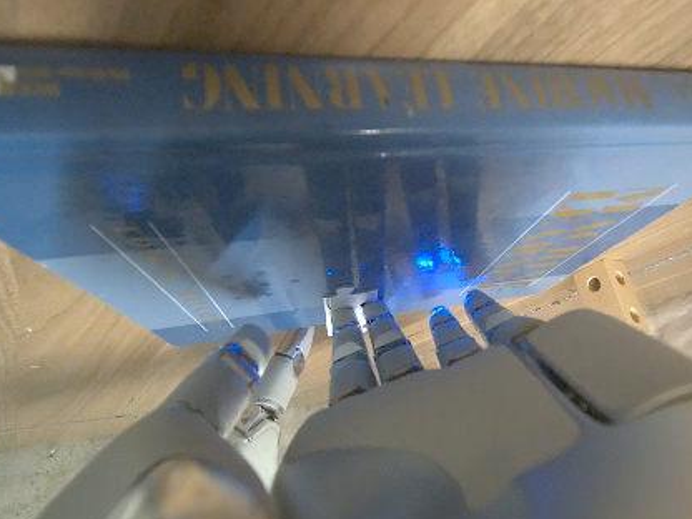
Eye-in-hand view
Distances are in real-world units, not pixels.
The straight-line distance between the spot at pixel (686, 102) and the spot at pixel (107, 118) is 15.7 centimeters.
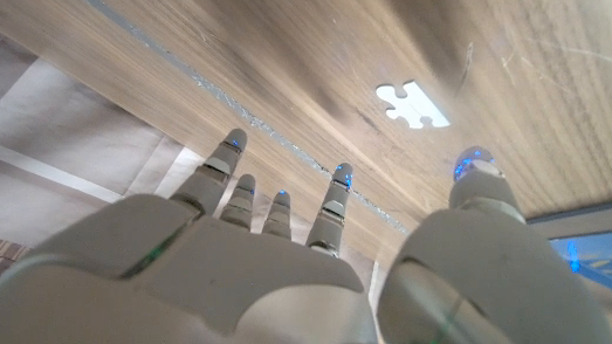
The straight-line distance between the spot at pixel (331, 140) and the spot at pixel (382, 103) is 7.8 centimeters.
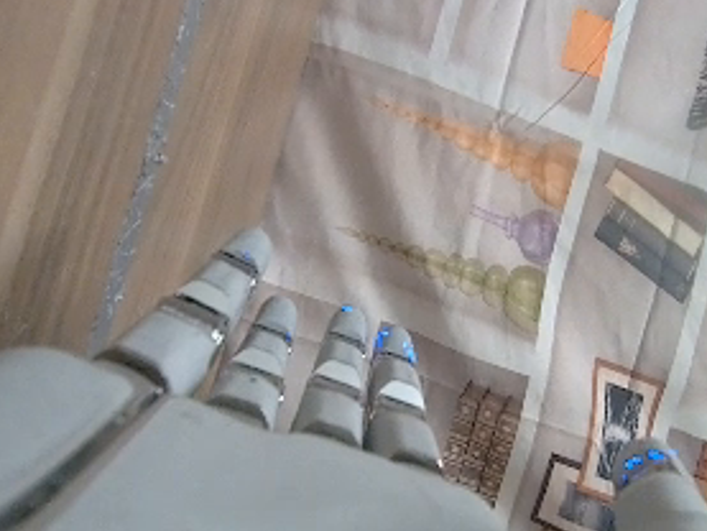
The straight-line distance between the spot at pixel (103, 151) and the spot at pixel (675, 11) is 52.3 centimeters.
